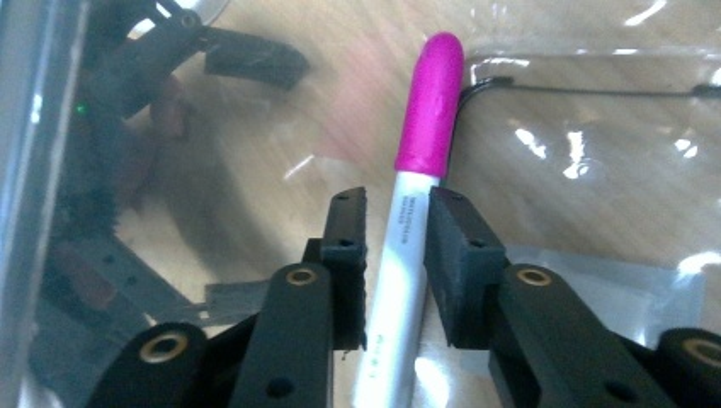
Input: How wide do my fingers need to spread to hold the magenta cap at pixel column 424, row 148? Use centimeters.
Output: Around 1.7 centimeters
